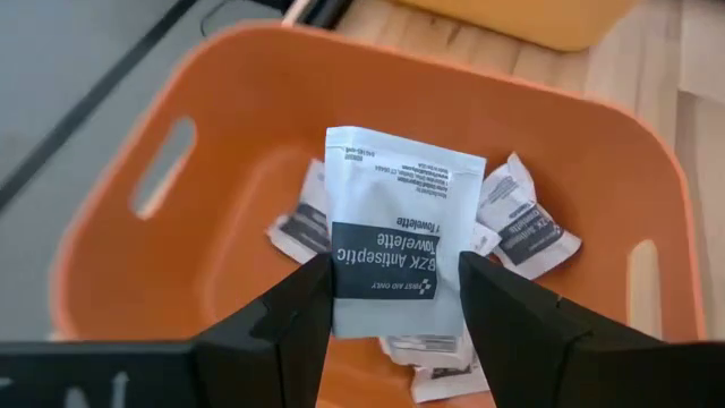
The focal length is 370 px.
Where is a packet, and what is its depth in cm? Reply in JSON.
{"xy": [403, 183], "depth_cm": 10.3}
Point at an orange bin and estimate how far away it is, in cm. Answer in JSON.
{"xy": [160, 271], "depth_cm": 15.0}
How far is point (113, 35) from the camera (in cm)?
136.9
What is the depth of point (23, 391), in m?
0.034
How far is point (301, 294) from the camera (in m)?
0.076
